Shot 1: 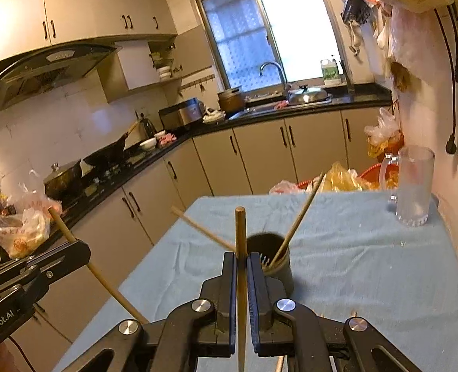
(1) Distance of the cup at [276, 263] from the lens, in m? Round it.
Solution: 0.3 m
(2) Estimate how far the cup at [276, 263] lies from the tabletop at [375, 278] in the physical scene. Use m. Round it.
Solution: 0.2 m
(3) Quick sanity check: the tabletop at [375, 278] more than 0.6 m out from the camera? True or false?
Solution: False
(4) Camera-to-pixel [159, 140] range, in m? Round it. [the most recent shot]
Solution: 1.7 m
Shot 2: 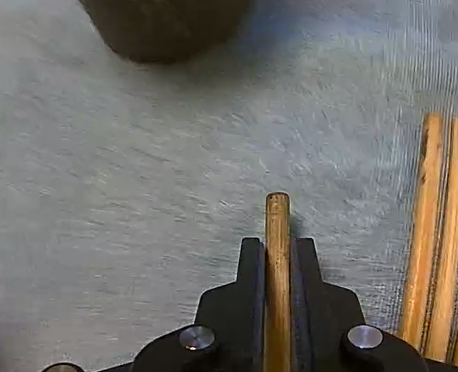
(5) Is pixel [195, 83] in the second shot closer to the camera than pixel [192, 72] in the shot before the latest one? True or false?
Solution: True
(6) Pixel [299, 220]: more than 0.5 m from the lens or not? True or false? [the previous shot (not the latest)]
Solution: False
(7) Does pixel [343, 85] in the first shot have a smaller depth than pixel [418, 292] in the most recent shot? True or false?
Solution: False
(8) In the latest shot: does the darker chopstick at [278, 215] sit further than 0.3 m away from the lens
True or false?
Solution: False
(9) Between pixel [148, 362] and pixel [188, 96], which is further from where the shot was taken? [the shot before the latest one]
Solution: Pixel [188, 96]
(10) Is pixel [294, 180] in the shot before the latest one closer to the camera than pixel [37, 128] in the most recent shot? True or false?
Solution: False
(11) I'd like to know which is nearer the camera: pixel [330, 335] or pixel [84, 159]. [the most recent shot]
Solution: Pixel [330, 335]
